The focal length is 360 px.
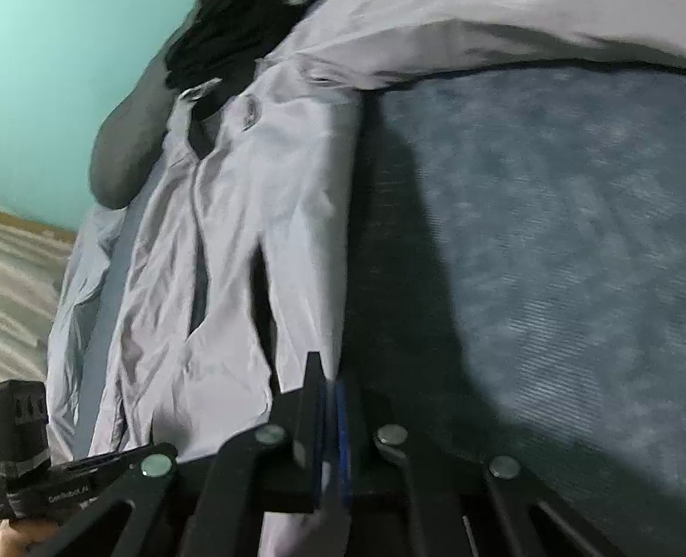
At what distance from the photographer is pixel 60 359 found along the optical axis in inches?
36.36

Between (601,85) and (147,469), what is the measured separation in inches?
7.80

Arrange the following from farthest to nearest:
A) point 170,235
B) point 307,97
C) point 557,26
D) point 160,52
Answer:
point 160,52
point 170,235
point 307,97
point 557,26

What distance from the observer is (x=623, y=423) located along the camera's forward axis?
0.07 m

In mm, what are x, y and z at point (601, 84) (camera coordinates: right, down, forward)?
(109, -80, 107)

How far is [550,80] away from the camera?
0.13 metres

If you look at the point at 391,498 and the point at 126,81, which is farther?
the point at 126,81

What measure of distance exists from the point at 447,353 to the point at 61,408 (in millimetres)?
1265

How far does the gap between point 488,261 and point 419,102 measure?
11.7cm

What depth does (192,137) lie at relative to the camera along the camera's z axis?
487mm

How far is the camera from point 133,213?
103.0 centimetres

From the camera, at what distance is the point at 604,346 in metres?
0.08

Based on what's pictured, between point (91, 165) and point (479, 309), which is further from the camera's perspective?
point (91, 165)

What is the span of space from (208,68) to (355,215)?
0.45 meters

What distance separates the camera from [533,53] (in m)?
0.13

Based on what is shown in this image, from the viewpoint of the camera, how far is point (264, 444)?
0.07m

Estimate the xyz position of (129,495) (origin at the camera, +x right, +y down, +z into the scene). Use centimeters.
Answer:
(-4.2, 4.4, 5.4)

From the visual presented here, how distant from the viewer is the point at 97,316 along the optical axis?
3.258 ft

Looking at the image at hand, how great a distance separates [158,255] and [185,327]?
16.5 cm

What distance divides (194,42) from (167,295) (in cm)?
40.9

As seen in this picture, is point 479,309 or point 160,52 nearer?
point 479,309

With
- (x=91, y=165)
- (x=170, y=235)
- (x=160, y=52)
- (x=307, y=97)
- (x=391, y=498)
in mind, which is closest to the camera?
(x=391, y=498)

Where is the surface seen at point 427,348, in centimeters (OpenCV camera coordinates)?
(3.4, 2.8, 14.0)
